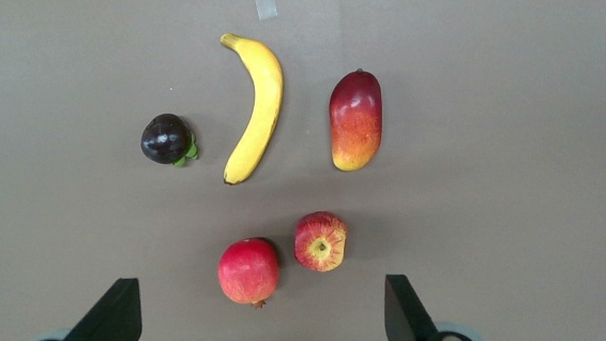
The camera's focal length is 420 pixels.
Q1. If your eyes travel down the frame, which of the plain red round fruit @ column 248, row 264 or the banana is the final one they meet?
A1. the plain red round fruit

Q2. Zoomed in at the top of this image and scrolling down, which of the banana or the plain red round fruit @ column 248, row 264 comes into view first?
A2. the banana

